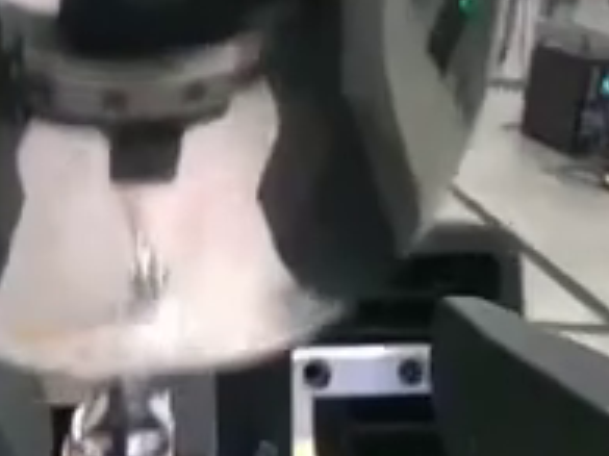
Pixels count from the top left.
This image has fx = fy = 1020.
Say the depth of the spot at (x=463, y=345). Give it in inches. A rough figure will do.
Approximately 4 inches.
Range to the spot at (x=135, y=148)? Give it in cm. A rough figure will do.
Approximately 8 centimeters.
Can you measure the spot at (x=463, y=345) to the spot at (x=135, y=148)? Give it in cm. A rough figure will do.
Approximately 5 centimeters.
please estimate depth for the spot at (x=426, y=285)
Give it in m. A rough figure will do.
Approximately 0.22 meters.
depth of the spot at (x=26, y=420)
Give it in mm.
Approximately 154 millimeters.
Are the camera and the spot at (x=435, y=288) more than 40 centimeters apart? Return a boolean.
False
